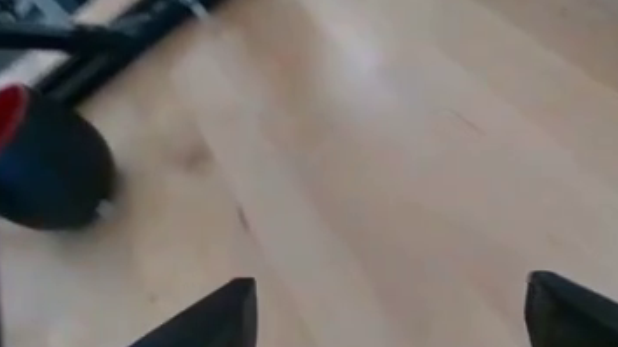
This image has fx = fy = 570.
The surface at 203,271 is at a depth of 0.410 meters.
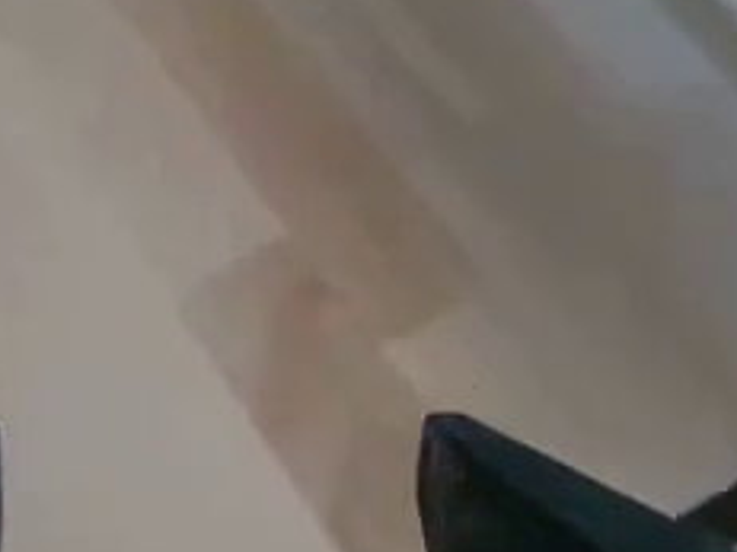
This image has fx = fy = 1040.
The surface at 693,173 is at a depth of 0.399 meters.
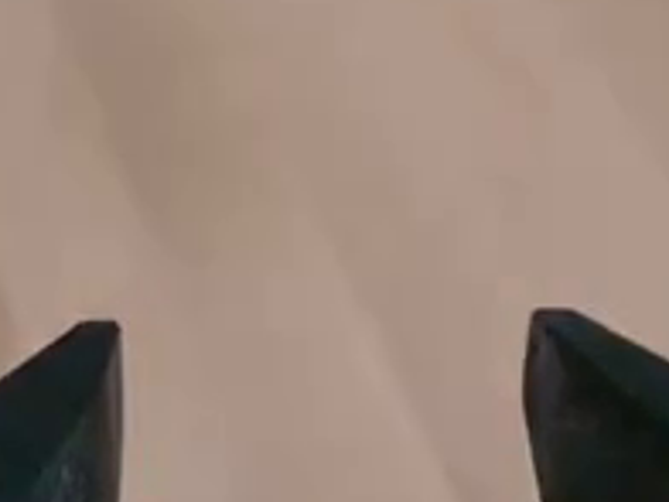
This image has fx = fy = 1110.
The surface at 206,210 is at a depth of 0.328 meters.
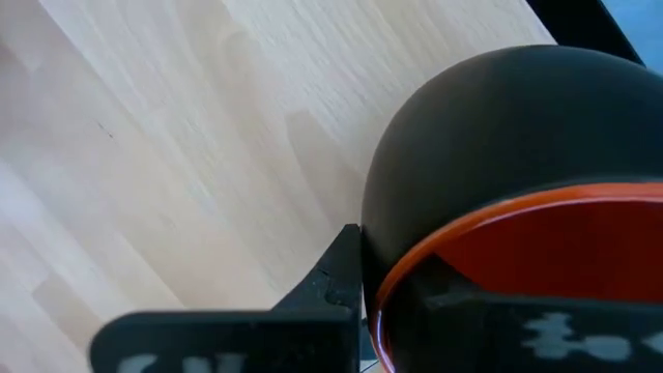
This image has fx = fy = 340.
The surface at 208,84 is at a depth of 0.331 meters.
